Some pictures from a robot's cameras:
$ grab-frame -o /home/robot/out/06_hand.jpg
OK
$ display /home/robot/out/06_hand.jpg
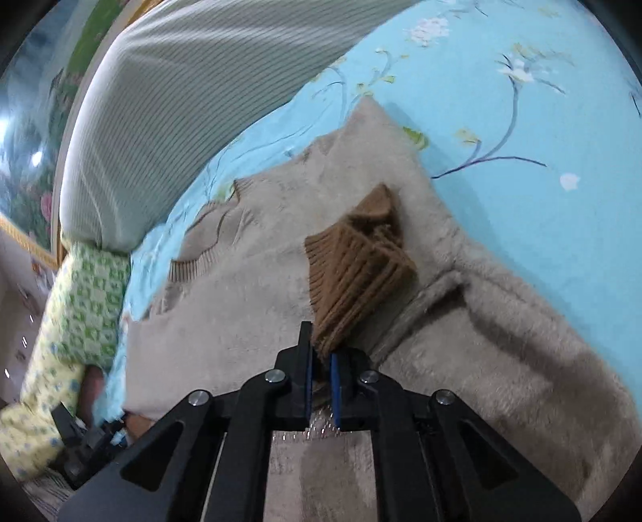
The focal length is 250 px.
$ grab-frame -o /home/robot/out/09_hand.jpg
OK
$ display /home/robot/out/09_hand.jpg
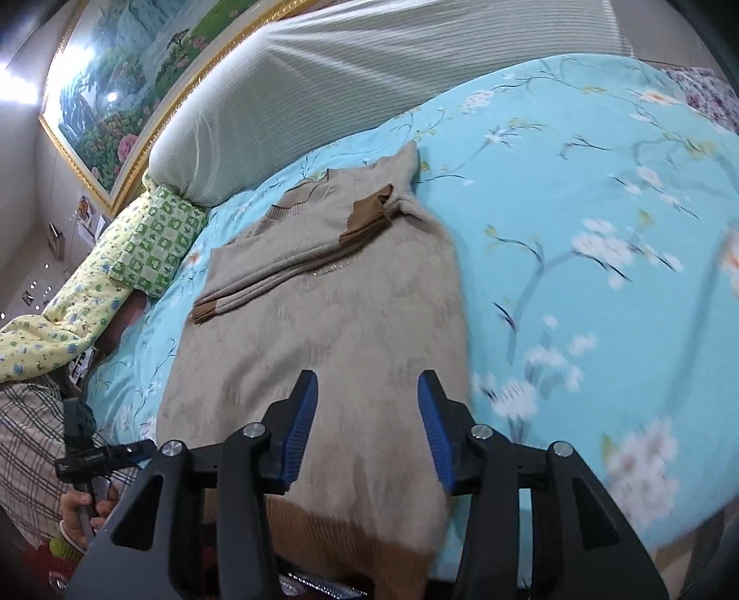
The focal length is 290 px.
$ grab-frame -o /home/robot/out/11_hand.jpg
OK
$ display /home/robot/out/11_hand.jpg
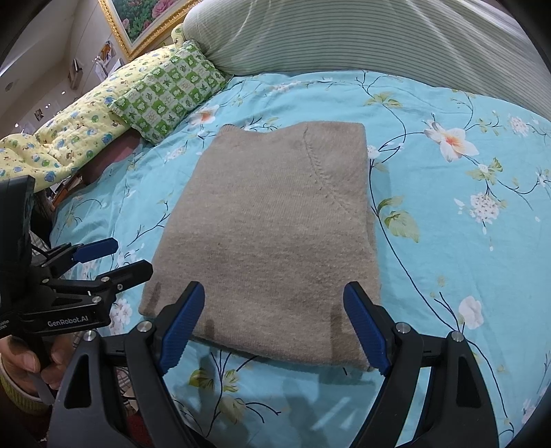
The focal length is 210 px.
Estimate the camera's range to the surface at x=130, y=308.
21.0 cm

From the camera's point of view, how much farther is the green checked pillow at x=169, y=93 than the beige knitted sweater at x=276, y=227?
28.8 cm

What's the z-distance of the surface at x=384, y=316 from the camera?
7.6 cm

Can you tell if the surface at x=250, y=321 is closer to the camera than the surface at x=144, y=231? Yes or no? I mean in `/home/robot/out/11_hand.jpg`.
Yes

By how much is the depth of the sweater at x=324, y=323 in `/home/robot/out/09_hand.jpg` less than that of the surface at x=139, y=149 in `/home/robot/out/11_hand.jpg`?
22.4 cm

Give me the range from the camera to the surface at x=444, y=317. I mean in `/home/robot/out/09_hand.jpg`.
19.1 cm

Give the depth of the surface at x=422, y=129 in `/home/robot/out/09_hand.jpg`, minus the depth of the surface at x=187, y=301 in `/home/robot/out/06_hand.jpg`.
18.3 cm

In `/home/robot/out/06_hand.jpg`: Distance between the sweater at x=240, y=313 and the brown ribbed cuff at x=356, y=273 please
12.6 cm

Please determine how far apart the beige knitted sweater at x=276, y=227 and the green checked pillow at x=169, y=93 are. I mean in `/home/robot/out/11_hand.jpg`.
56.1 cm

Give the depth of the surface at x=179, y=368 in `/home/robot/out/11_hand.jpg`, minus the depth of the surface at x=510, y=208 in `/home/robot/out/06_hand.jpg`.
7.4 cm

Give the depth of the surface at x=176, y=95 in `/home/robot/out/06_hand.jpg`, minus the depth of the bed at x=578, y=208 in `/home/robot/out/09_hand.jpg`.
10.3 cm

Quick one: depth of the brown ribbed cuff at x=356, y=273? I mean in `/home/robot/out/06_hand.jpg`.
9.3 cm

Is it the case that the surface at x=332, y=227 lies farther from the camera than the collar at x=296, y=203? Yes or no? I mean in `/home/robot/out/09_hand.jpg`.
No

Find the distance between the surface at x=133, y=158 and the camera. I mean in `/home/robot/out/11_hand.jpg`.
47.1 cm

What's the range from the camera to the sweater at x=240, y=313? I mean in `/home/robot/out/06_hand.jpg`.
18.7 cm

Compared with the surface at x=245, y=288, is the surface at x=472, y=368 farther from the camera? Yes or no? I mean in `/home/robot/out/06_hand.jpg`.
No

